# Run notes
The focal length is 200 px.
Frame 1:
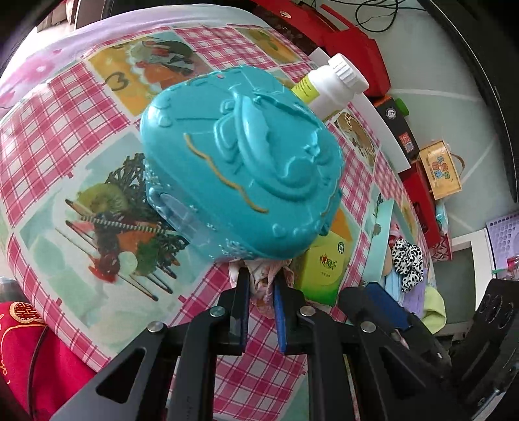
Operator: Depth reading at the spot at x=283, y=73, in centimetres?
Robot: Roughly 24.7 cm
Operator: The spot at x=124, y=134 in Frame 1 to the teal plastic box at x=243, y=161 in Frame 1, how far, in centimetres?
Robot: Roughly 12.1 cm
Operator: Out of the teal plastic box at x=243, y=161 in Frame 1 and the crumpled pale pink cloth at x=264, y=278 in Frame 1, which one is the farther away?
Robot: The crumpled pale pink cloth
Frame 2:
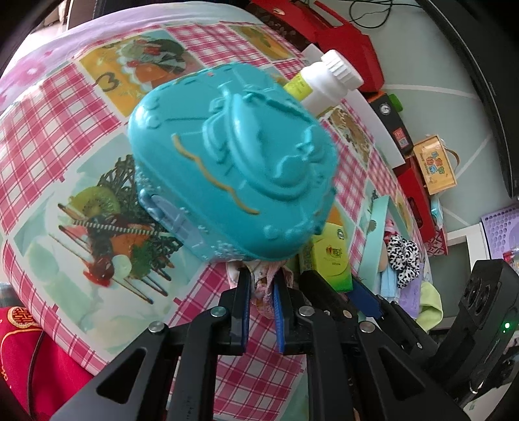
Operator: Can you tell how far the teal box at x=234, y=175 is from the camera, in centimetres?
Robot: Roughly 5.6 cm
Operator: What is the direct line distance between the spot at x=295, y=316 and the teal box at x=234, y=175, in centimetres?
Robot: Roughly 6.1 cm
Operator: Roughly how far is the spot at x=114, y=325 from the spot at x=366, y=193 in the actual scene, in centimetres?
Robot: Roughly 34.3 cm
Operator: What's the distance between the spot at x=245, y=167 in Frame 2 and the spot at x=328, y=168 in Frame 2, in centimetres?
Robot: Roughly 4.5 cm
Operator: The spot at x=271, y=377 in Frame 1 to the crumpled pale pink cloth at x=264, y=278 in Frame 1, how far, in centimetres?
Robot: Roughly 9.5 cm
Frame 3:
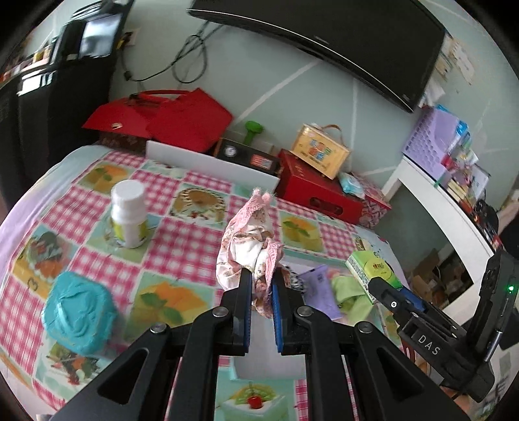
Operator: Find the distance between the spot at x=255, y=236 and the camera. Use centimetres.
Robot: Roughly 12.2 cm
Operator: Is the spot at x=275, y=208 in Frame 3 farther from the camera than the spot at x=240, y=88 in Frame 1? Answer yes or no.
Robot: Yes
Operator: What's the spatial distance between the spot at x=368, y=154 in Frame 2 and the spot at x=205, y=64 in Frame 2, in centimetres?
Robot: Roughly 33.3 cm
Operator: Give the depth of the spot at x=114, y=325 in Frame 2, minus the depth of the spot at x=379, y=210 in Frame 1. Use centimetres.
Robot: -19.3 cm
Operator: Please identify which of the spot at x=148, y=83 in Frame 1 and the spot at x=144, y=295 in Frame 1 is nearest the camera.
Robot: The spot at x=144, y=295 in Frame 1
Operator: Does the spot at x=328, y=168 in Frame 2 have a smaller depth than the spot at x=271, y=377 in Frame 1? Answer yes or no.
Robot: Yes
